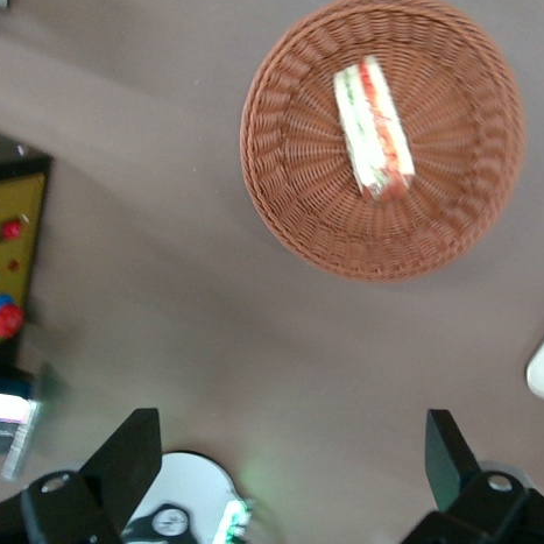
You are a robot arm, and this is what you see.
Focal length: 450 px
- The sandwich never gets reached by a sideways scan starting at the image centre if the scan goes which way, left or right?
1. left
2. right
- 1.
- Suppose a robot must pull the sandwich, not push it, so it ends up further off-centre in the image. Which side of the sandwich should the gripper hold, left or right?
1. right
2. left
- 1.
